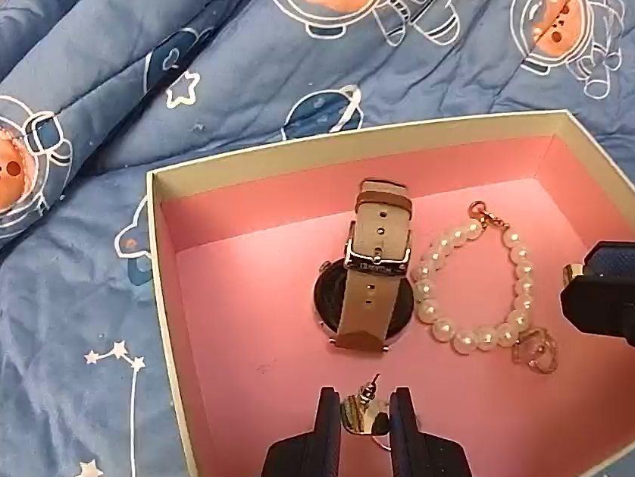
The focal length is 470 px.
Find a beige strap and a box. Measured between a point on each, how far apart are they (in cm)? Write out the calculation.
Beige strap: at (382, 210), depth ≈ 14.1 cm
Box: at (247, 227), depth ≈ 19.8 cm
Difference across the image ≈ 5.6 cm
Depth difference = 19.8 - 14.1 = 5.7 cm
Distance = sqrt(difference across the image^2 + depth difference^2) = sqrt(5.6^2 + 5.7^2) = 8.0 cm
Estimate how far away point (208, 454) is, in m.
0.129
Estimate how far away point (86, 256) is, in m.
0.180
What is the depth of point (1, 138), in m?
0.155
